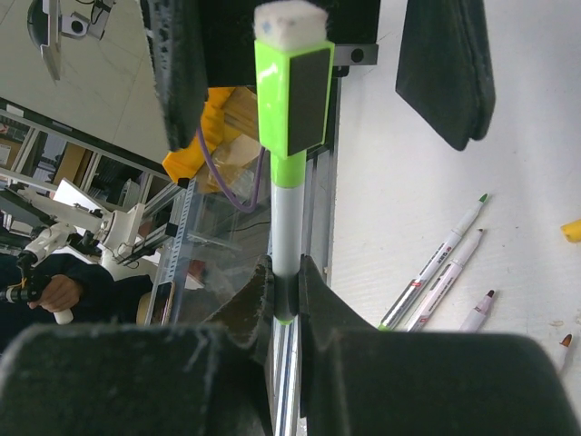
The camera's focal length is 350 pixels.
range offset pixel 347,34 behind pixel 168,134 = 7.7 cm
lens-to-pixel 204,241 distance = 67.8 cm
pixel 209,230 distance to camera = 68.0 cm
